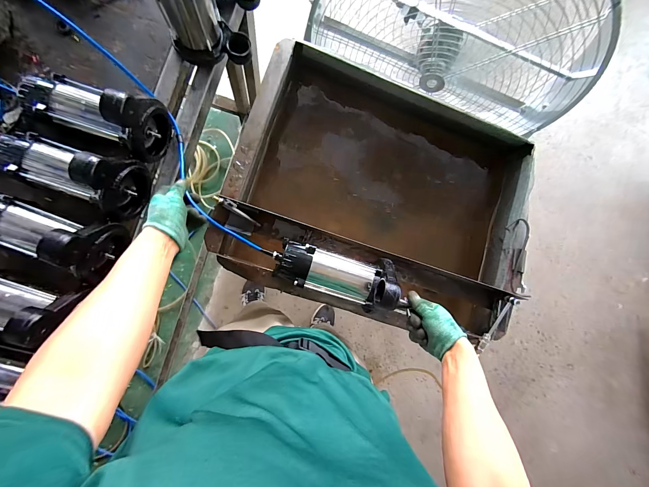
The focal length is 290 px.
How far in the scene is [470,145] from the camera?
903 millimetres

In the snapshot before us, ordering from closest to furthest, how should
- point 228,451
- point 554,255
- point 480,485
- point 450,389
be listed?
point 228,451, point 480,485, point 450,389, point 554,255

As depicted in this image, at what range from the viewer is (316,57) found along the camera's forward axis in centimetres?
72.1

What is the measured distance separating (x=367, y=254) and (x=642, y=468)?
2.416 m

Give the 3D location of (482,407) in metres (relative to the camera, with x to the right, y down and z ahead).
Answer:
(0.250, 0.259, 0.451)

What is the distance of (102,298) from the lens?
1.247 ft

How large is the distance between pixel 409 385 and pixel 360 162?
1140 mm

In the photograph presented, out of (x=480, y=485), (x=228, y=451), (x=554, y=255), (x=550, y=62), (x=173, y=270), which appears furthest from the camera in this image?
(x=554, y=255)

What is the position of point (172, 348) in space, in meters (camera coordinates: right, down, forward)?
(-0.609, 0.419, 1.144)

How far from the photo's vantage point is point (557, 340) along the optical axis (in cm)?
161.7

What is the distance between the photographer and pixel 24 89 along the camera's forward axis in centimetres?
51.9

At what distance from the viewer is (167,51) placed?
0.634 m

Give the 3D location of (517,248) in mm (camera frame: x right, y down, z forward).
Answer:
(497, 13, 734)

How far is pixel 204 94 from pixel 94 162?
0.297 m

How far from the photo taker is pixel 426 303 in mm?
597

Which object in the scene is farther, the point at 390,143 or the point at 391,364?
the point at 391,364

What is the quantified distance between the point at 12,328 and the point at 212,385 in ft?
1.005

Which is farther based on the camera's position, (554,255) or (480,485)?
(554,255)

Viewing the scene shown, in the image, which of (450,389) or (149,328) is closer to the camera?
(149,328)

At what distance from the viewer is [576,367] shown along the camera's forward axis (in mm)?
1640

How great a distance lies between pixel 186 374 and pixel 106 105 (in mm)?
443

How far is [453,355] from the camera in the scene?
521 mm

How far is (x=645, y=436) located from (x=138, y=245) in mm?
2717
